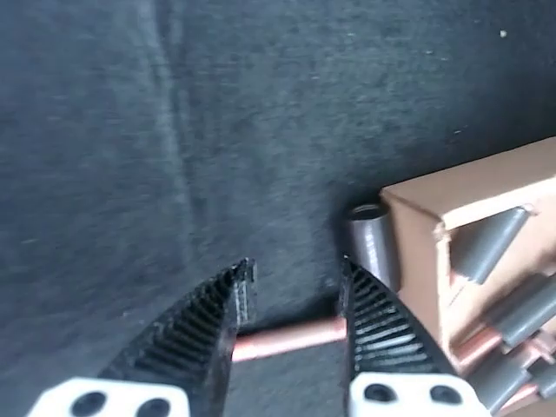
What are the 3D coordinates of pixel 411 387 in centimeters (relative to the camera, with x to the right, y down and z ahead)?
(2.7, 3.6, 7.7)

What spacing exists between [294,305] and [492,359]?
0.134m

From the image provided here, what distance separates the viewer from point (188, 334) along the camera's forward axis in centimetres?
9.4

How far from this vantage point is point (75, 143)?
0.143 metres

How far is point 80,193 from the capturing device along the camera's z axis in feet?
0.484

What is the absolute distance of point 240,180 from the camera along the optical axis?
16.3 centimetres

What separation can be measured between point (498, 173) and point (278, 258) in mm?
105

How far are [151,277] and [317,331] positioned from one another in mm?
81

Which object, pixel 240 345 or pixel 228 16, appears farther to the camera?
pixel 240 345

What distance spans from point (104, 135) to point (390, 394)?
125 millimetres

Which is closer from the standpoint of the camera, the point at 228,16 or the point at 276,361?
the point at 228,16

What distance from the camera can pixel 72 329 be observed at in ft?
0.523

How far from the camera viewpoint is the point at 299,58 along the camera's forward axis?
0.157 metres

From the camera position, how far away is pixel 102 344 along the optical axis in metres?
0.165

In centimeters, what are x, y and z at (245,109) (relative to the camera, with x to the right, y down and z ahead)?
(-1.1, -3.7, 15.6)

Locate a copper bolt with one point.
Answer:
(291, 337)

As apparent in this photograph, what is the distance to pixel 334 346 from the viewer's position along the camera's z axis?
201 millimetres
